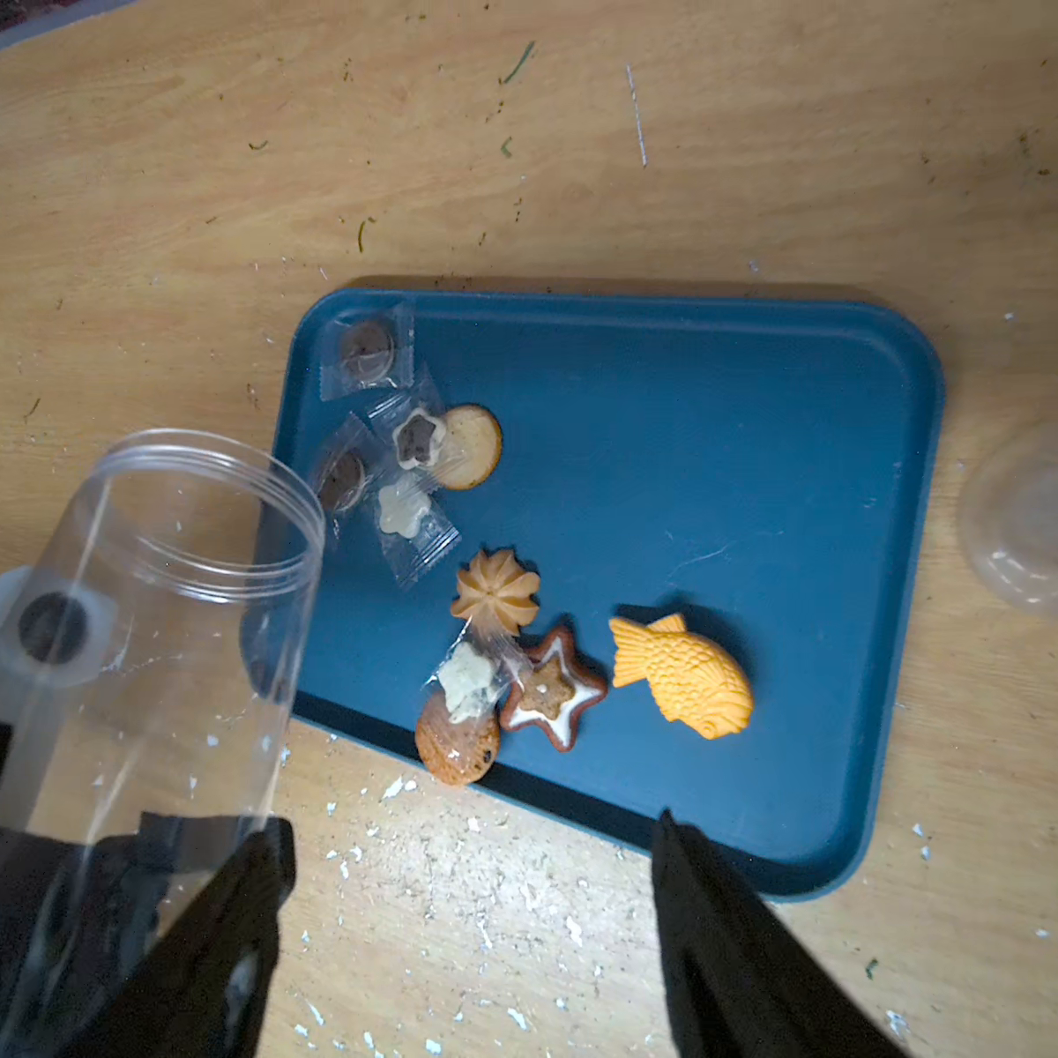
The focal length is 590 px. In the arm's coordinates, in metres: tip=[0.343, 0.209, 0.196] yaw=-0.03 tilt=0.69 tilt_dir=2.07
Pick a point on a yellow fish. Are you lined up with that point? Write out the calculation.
Yellow fish: at (697, 681)
Spot straight below the gripper: (624, 695)
Error right in the picture ~ 0.032 m
Error up in the picture ~ 0.009 m
Picture right, in the arm's axes = (cos(yaw), sin(yaw)) = (cos(-0.03), sin(-0.03)) = (1.000, -0.030)
Picture up, in the arm's axes = (-sin(yaw), cos(yaw)) = (0.030, 1.000)
Move = error right * picture right + error up * picture up = 0.032 * (1.000, -0.030) + 0.009 * (0.030, 1.000) = (0.032, 0.008) m
Target = tip + move = (0.343, 0.209) + (0.032, 0.008) = (0.375, 0.217) m
Distance to move = sqrt(0.032**2 + 0.008**2) = 0.033 m
Lined up (within 0.02 m)? 0.033 >= 0.02, so no
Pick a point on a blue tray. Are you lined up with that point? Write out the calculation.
Blue tray: at (709, 479)
Spot straight below the gripper: (624, 695)
Error right in the picture ~ 0.039 m
Error up in the picture ~ 0.088 m
Picture right, in the arm's axes = (cos(yaw), sin(yaw)) = (cos(-0.03), sin(-0.03)) = (1.000, -0.030)
Picture up, in the arm's axes = (-sin(yaw), cos(yaw)) = (0.030, 1.000)
Move = error right * picture right + error up * picture up = 0.039 * (1.000, -0.030) + 0.088 * (0.030, 1.000) = (0.042, 0.087) m
Target = tip + move = (0.343, 0.209) + (0.042, 0.087) = (0.385, 0.296) m
Distance to move = sqrt(0.042**2 + 0.087**2) = 0.097 m
Lined up (within 0.02 m)? 0.097 >= 0.02, so no
